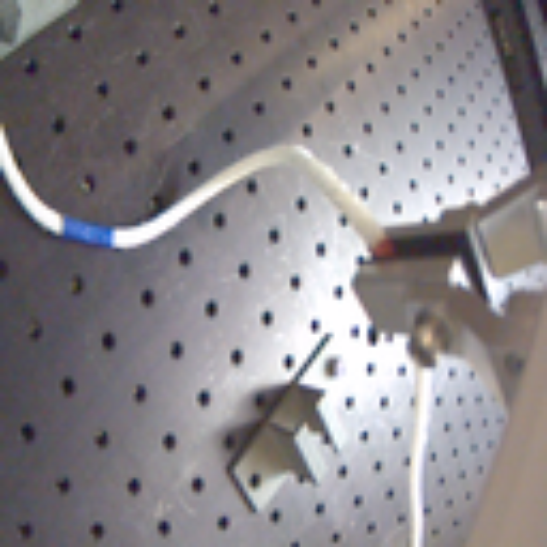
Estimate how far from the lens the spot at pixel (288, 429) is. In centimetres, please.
22.8 centimetres

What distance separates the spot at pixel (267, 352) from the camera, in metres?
0.246 metres

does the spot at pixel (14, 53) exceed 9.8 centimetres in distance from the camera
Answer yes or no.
Yes

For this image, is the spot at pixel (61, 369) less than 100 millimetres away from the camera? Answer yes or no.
No

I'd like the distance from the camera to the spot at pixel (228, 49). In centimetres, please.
23.3 centimetres

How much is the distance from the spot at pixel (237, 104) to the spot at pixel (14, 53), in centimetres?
11.7 centimetres

